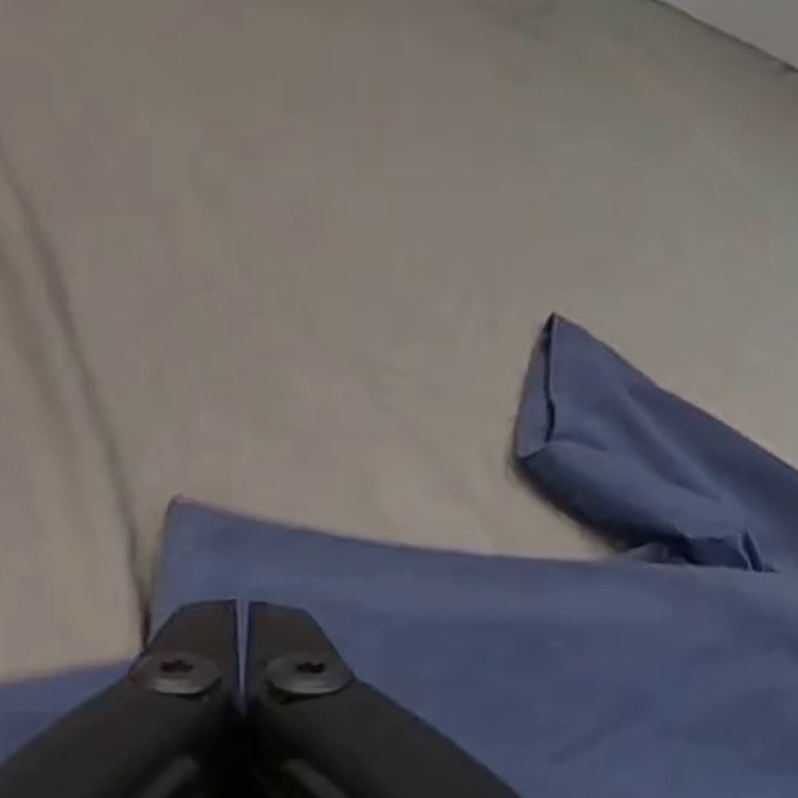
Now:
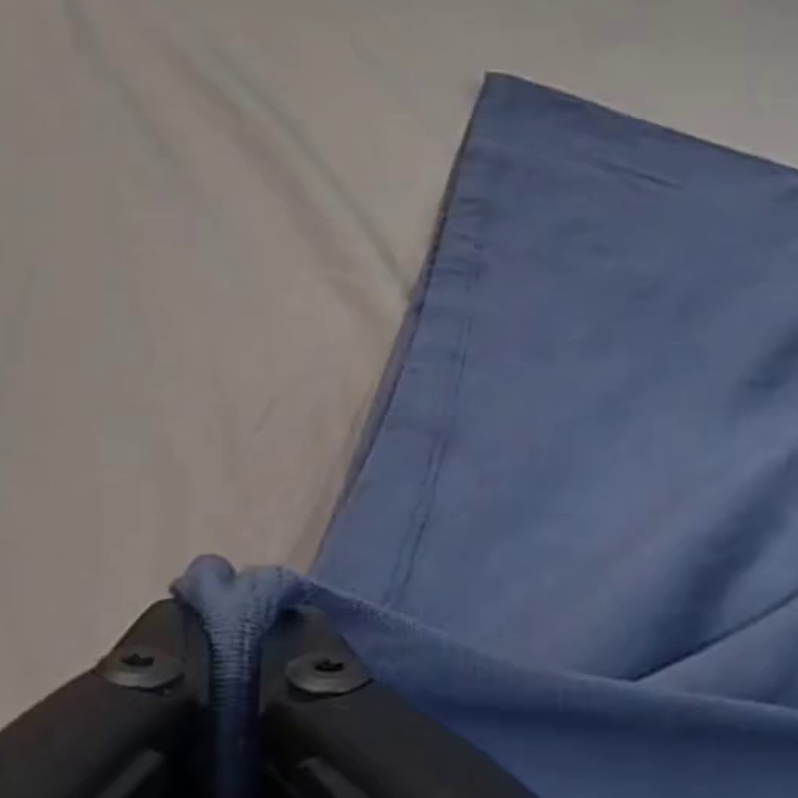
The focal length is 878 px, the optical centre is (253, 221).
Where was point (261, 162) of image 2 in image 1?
out of view
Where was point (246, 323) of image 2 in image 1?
out of view
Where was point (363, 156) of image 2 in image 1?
out of view
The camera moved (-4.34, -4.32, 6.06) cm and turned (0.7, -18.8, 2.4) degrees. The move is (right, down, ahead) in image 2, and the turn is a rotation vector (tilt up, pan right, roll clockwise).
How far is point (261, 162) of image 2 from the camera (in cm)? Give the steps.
Same point in image 1: out of view, so can't triangulate
Estimated depth ≈ 43.0 cm
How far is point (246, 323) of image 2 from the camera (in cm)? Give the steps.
Same point in image 1: out of view, so can't triangulate
Estimated depth ≈ 34.2 cm
